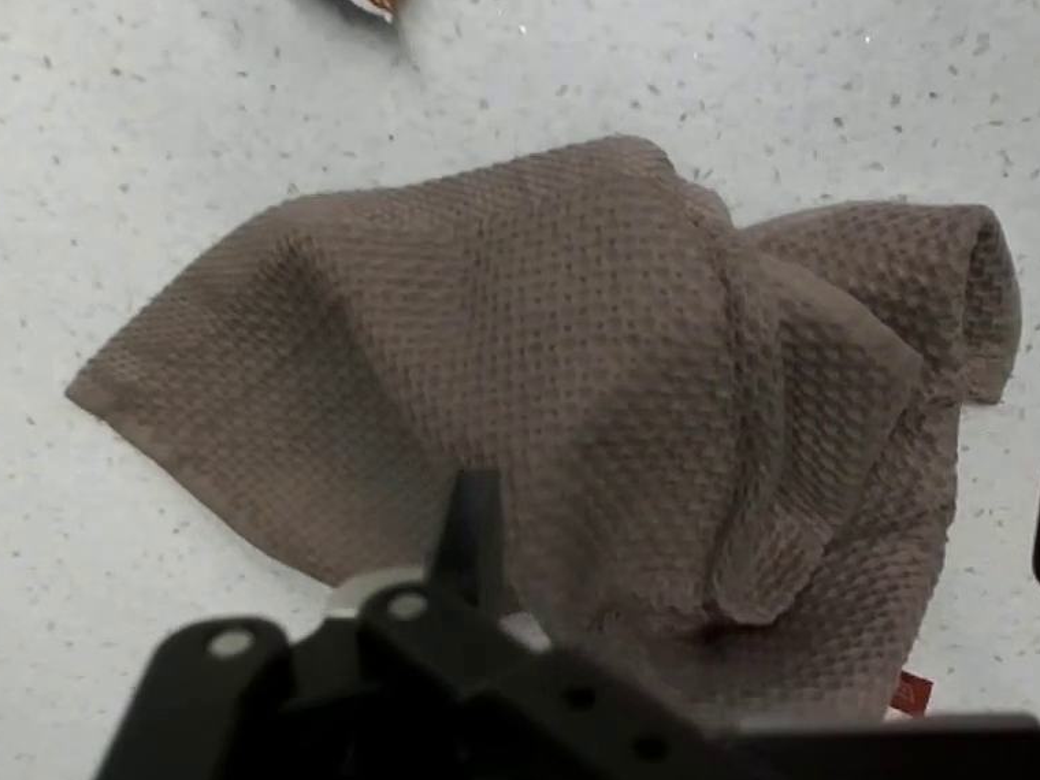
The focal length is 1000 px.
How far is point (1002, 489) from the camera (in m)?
0.308
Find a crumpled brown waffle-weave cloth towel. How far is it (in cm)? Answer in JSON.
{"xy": [575, 361], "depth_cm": 24.8}
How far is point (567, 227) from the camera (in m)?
0.257
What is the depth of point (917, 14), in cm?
26.1
